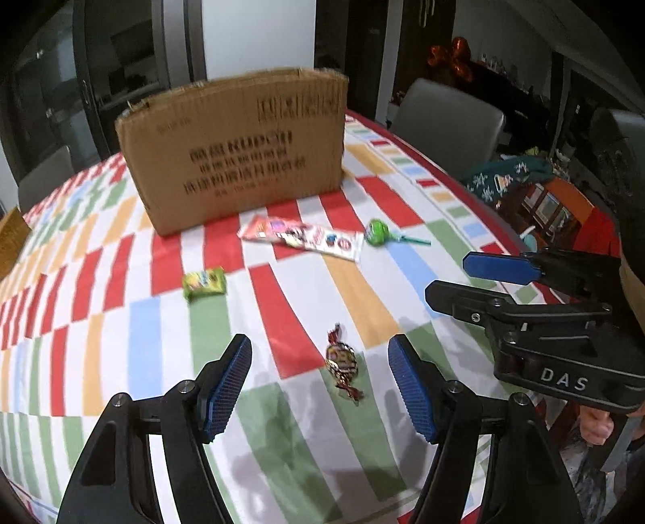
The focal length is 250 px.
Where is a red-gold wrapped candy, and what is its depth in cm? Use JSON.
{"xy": [342, 360], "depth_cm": 16.7}
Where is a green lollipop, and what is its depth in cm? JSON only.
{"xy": [378, 233], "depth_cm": 24.0}
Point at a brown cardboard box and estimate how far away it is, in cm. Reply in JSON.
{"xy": [238, 148], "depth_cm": 21.1}
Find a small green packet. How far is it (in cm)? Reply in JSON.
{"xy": [203, 281], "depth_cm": 20.4}
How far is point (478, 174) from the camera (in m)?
0.513
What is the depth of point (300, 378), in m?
0.171
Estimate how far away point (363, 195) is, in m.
0.310
